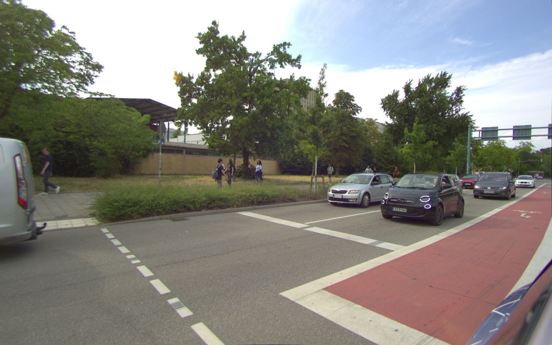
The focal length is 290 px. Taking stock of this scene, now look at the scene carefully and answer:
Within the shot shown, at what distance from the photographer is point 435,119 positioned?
4786 cm

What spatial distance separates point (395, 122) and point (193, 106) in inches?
1554

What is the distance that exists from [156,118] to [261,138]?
35254mm

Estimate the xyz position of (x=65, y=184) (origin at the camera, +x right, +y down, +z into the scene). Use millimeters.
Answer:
(-10521, 726, 14536)

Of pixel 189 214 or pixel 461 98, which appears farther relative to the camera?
pixel 461 98

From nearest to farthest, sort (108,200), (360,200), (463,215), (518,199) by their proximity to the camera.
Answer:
1. (108,200)
2. (463,215)
3. (360,200)
4. (518,199)

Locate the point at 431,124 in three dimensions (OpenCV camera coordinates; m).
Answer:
(26.65, -7.18, 47.75)

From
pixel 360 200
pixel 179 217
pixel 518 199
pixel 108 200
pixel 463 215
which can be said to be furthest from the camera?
pixel 518 199

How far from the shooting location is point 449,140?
162 feet

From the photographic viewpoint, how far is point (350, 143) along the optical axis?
117 ft

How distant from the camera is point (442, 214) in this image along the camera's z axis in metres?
8.39

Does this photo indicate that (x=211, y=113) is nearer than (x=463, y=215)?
No

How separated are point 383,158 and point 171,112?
35665 millimetres

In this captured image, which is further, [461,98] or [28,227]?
[461,98]

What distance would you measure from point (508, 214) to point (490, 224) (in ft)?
9.84

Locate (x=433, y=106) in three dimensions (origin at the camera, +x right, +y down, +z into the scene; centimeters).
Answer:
(2649, -991, 4674)

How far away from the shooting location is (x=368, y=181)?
1487 centimetres

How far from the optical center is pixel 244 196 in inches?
432

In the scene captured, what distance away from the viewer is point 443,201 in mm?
8600

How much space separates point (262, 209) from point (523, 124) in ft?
135

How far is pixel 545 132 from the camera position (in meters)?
34.1

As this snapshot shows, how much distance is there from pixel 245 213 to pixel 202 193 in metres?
1.66

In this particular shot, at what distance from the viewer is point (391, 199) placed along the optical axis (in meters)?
8.81
